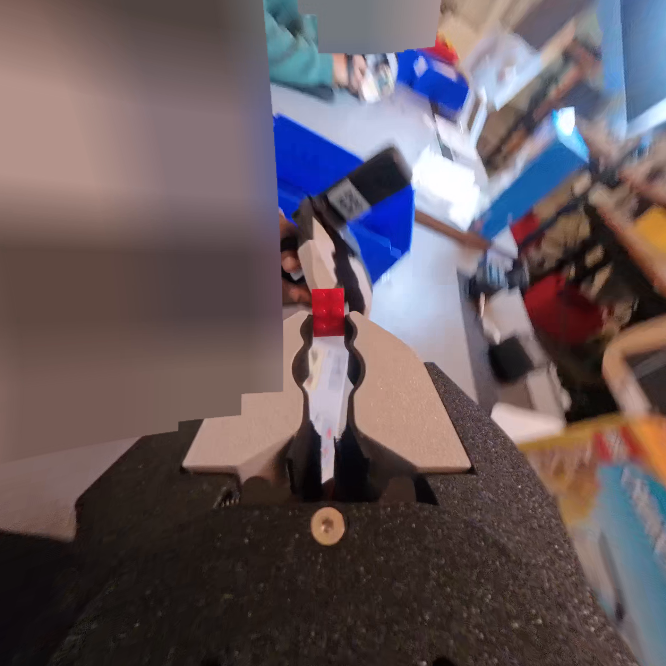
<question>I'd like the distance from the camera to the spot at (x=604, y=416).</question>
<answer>152.9 centimetres</answer>
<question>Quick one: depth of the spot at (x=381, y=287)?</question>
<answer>51.3 centimetres</answer>
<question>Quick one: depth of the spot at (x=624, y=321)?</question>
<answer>202.4 centimetres</answer>
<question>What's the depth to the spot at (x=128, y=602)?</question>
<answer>4.1 centimetres</answer>
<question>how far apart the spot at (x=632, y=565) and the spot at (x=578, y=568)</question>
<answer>29.6 centimetres</answer>
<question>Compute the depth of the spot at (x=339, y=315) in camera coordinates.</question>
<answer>13.9 centimetres</answer>
